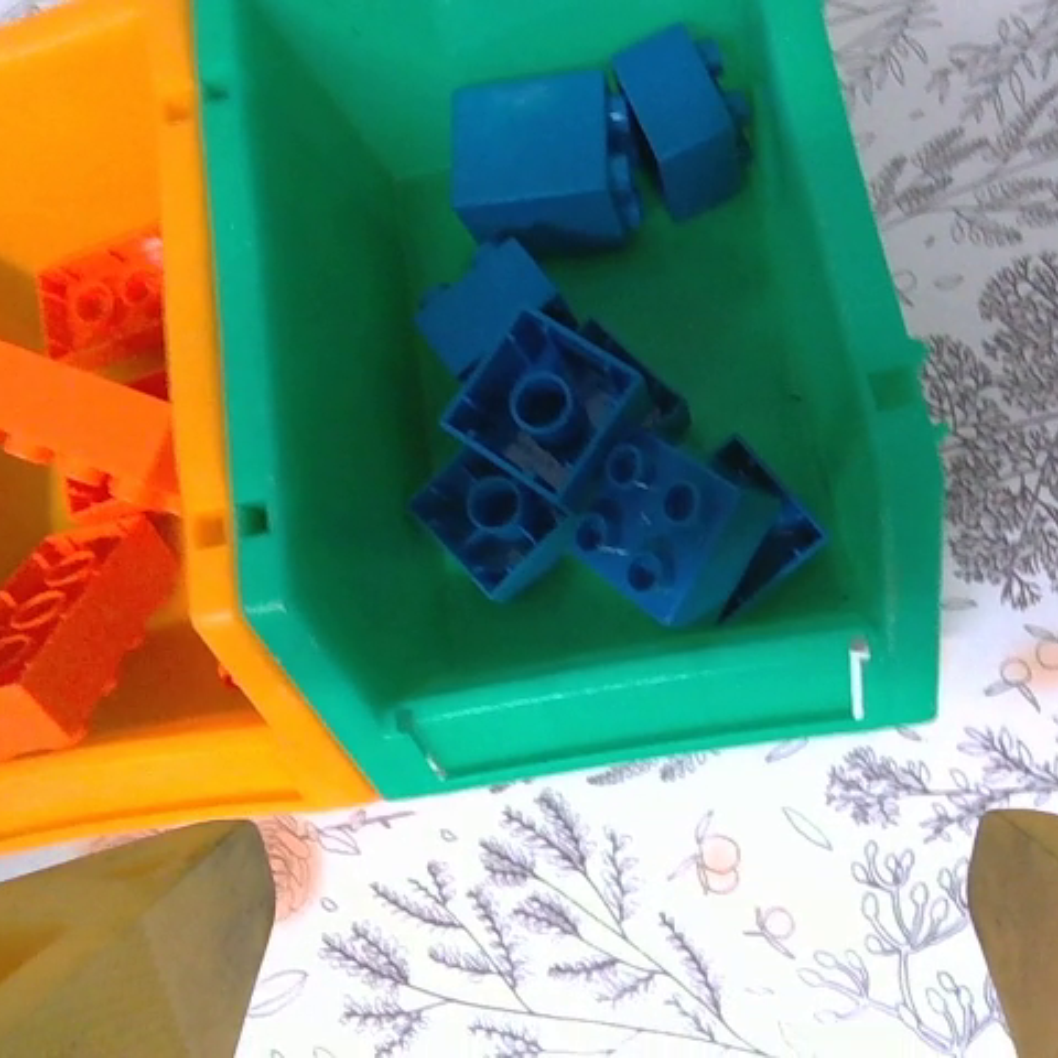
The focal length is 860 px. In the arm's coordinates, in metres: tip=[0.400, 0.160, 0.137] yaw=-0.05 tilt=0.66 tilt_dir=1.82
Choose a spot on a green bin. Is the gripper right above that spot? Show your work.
Green bin: at (869, 439)
Spot straight below the gripper: (725, 766)
Offset right in the picture ≈ 0.033 m
Offset up in the picture ≈ 0.058 m
Picture right, in the arm's axes = (cos(yaw), sin(yaw)) = (cos(-0.05), sin(-0.05)) = (0.999, -0.050)
Picture up, in the arm's axes = (-sin(yaw), cos(yaw)) = (0.050, 0.999)
Move = offset right × picture right + offset up × picture up = 0.033 × (0.999, -0.050) + 0.058 × (0.050, 0.999) = (0.036, 0.056) m
Target = tip + move = (0.400, 0.160) + (0.036, 0.056) = (0.436, 0.216) m
Length of the move = √(0.036² + 0.056²) = 0.067 m
Lined up (within 0.02 m)? 0.067 ≥ 0.02, so no
